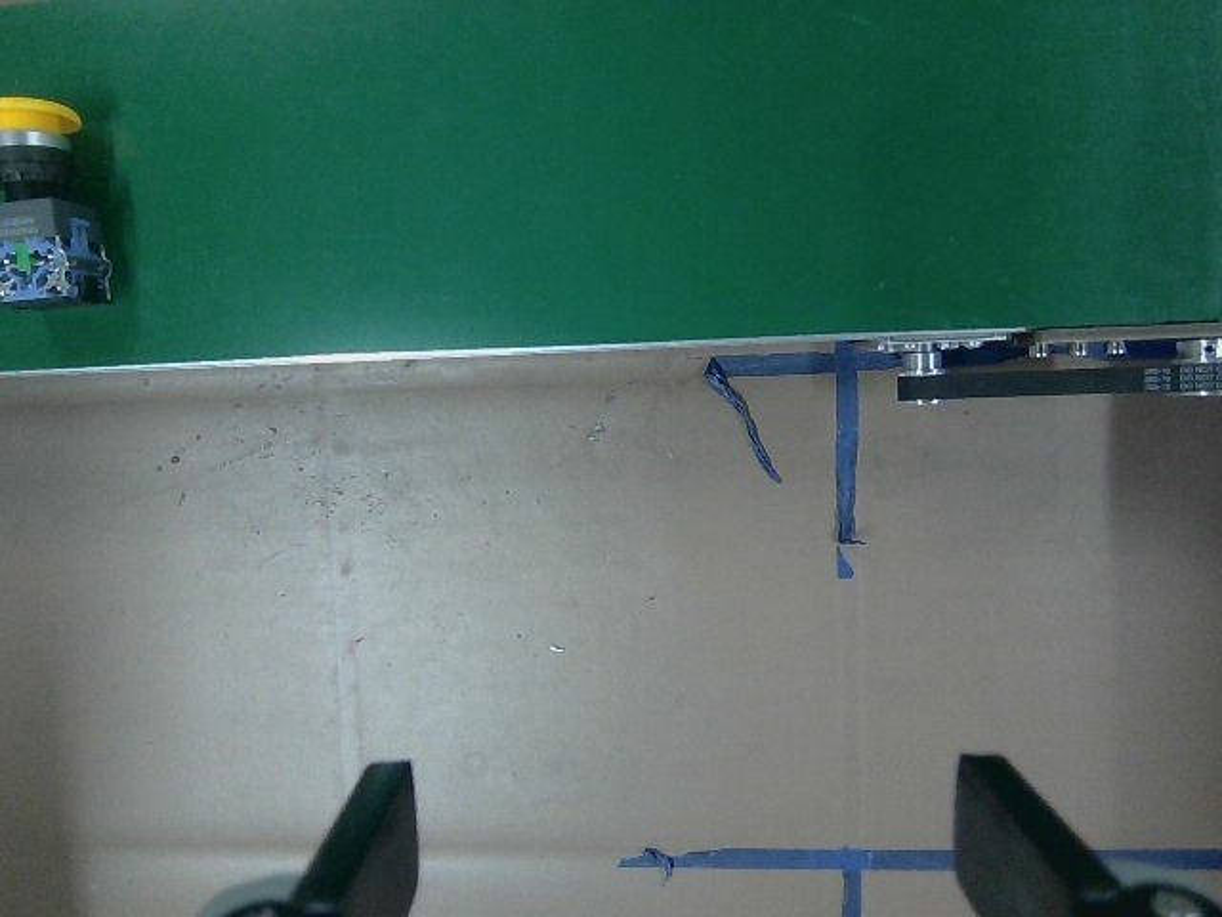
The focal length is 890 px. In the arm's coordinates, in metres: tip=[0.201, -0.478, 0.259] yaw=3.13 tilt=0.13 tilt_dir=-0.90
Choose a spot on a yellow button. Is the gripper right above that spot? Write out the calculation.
Yellow button: at (41, 190)
Going straight down, the gripper lands at: (689, 573)
Error right in the image ≈ -0.247 m
Error up in the image ≈ 0.167 m
Image right, in the arm's axes = (cos(yaw), sin(yaw)) = (cos(3.13), sin(3.13)) = (-1.000, 0.012)
Image up, in the arm's axes = (-sin(yaw), cos(yaw)) = (-0.012, -1.000)
Move = error right · image right + error up · image up = -0.247 · (-1.000, 0.012) + 0.167 · (-0.012, -1.000) = (0.245, -0.170) m
Target = tip + move = (0.201, -0.478) + (0.245, -0.170) = (0.446, -0.648) m
Length of the move = √(0.245² + (-0.170)²) = 0.298 m
Lined up (within 0.02 m)? 0.298 ≥ 0.02, so no
